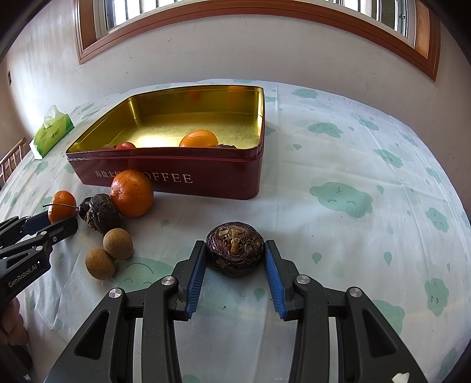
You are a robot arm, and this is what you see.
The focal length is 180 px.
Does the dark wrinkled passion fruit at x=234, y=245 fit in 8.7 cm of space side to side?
Yep.
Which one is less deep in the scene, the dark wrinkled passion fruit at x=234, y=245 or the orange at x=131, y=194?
The dark wrinkled passion fruit is nearer the lens.
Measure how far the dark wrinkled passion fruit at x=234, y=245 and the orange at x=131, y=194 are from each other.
roughly 9.0 cm
